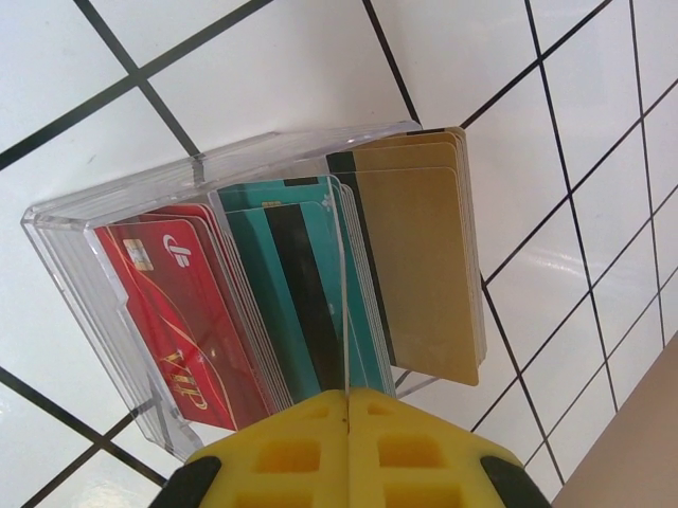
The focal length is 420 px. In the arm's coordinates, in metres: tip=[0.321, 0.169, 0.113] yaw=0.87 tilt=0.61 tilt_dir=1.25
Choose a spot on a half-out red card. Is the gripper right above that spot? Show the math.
Half-out red card: at (177, 309)
Where the gripper would land: (266, 339)
Error right in the picture: about -0.021 m
Error up in the picture: about 0.010 m
Picture right, in the arm's axes = (cos(yaw), sin(yaw)) = (cos(0.87), sin(0.87)) = (0.645, 0.764)
Picture up, in the arm's axes = (-sin(yaw), cos(yaw)) = (-0.764, 0.645)
Move = error right * picture right + error up * picture up = -0.021 * (0.645, 0.764) + 0.010 * (-0.764, 0.645) = (-0.021, -0.010) m
Goal = tip + move = (0.321, 0.169) + (-0.021, -0.010) = (0.300, 0.159) m
Length of the move = sqrt((-0.021)^2 + (-0.010)^2) = 0.023 m
Lined up (within 0.02 m)? 0.023 >= 0.02, so no
